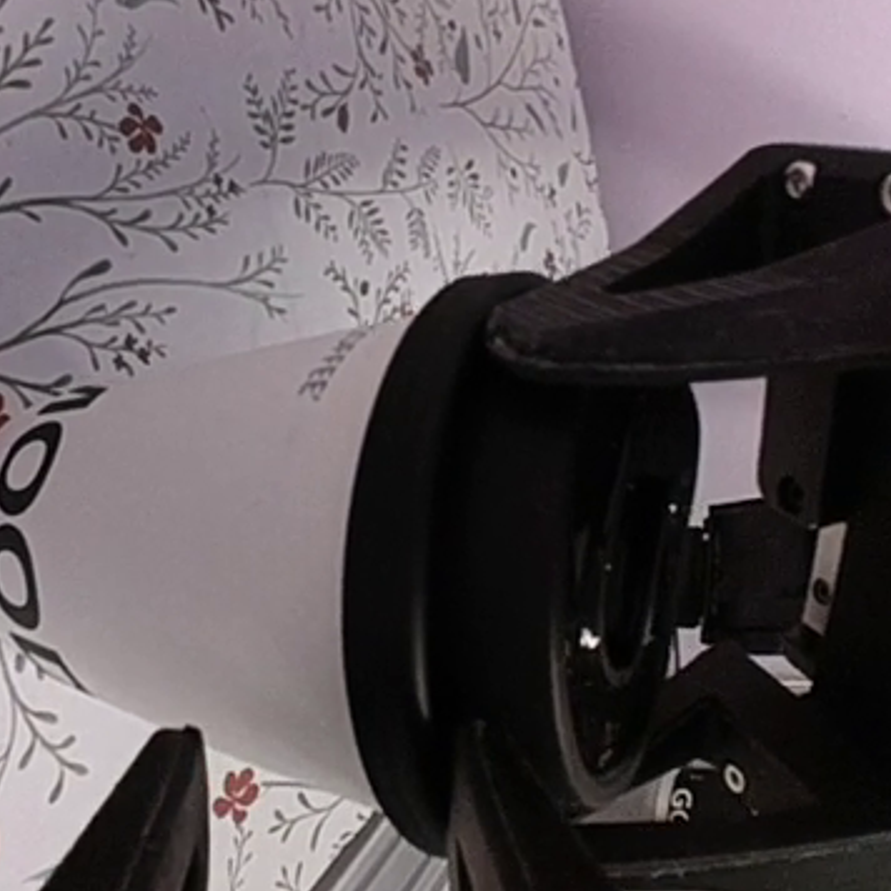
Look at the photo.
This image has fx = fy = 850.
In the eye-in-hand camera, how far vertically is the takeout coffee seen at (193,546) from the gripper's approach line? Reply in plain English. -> Aligning the fingers with the takeout coffee seen at (193,546), as seen in the wrist camera, takes a vertical move of 0.011m up.
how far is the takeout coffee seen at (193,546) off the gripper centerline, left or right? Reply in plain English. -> Measured left/right from the fingertips, the takeout coffee seen at (193,546) sits 0.018m to the left.
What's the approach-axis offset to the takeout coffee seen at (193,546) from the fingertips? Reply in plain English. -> The approach depth from the fingertips to the takeout coffee seen at (193,546) is about 0.028m.
